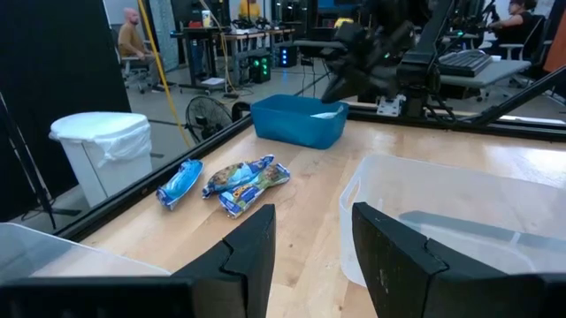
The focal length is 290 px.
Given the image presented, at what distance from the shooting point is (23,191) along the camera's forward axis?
171.7 cm

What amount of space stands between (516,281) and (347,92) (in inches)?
20.05

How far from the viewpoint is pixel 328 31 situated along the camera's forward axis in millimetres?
1185

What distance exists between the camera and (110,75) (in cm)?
208.9

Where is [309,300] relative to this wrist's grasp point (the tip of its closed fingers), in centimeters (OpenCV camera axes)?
(1.3, 10.9, 15.3)

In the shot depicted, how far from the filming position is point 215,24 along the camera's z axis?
3870 mm

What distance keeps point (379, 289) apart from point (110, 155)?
1.549 meters

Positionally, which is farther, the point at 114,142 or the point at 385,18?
the point at 114,142

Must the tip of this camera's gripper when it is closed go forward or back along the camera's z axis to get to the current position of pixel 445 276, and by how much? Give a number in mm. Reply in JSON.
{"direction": "back", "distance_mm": 54}

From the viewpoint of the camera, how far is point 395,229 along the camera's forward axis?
8.1 cm

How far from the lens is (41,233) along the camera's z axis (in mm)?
224

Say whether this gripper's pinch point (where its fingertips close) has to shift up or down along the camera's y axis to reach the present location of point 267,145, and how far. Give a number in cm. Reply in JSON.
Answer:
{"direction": "up", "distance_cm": 5.3}

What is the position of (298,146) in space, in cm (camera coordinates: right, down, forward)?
(2.7, -3.2, 58.3)

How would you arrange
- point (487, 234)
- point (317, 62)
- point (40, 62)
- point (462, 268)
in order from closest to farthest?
point (462, 268) < point (487, 234) < point (317, 62) < point (40, 62)

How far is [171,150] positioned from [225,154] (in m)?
2.309

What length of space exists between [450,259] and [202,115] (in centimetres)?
213.3

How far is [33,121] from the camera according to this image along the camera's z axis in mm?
1689

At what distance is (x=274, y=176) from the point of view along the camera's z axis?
1.450ft

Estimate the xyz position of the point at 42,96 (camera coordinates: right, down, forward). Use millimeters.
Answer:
(-1469, -393, 1709)

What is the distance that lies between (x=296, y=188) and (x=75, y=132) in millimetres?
1397

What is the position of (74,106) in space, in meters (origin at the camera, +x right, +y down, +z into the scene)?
(-1.407, -0.370, 1.893)

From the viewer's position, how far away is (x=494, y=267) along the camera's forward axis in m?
0.295

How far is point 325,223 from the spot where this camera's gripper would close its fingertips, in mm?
264

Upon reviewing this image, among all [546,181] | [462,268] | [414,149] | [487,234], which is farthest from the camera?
[414,149]

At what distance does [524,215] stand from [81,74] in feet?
7.766

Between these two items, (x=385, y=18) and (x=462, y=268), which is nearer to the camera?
(x=462, y=268)

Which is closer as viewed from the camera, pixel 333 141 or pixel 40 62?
pixel 333 141
